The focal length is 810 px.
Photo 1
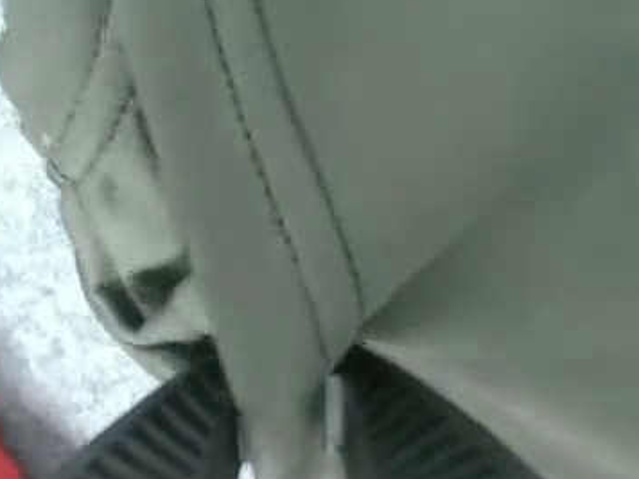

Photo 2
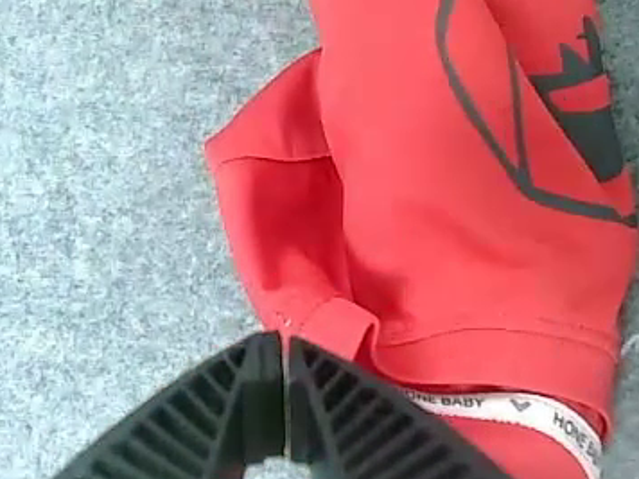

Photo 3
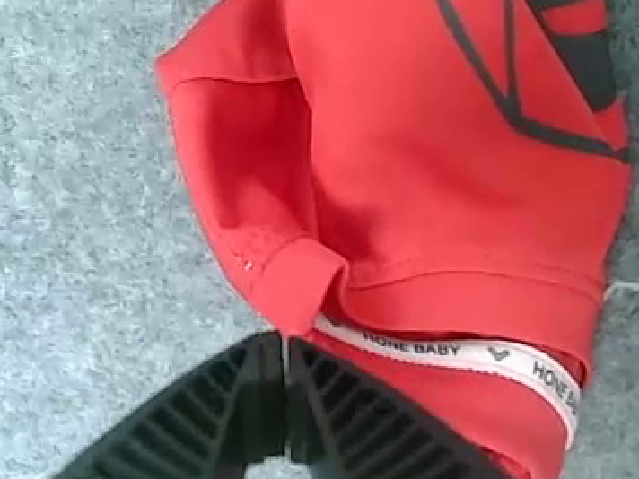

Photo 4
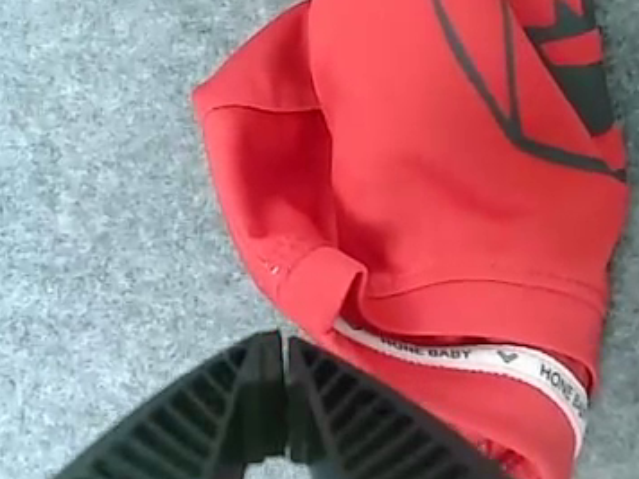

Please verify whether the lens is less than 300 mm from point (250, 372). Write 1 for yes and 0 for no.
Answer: 1
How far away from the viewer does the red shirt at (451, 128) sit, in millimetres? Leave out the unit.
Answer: 210
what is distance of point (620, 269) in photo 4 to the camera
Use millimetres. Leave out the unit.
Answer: 259
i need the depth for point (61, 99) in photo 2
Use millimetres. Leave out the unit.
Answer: 284
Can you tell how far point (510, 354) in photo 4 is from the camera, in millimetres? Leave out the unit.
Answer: 217
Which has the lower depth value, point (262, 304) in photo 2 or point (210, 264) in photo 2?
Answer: point (262, 304) in photo 2
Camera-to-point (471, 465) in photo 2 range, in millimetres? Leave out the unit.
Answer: 98
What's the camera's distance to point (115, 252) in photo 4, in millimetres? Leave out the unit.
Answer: 279
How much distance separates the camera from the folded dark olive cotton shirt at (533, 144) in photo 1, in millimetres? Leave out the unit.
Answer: 142
